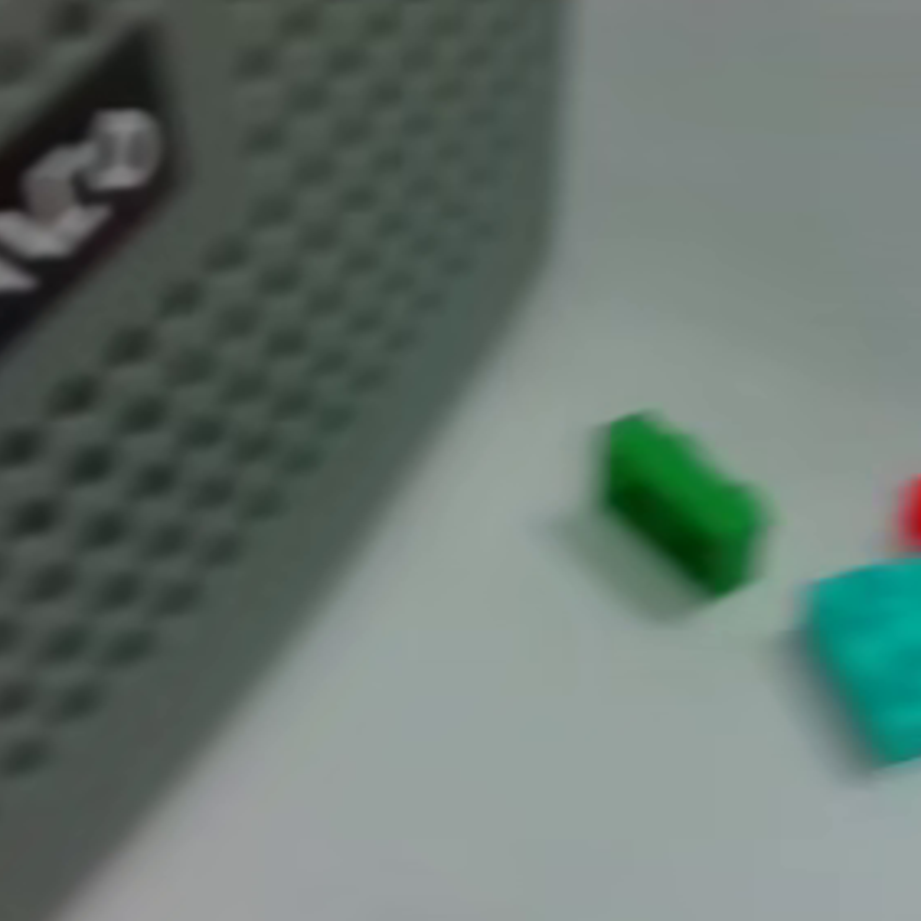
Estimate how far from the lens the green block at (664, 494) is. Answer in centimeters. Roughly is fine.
about 32 centimeters

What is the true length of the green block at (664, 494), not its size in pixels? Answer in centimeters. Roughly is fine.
about 3 centimeters

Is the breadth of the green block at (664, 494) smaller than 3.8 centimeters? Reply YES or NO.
YES

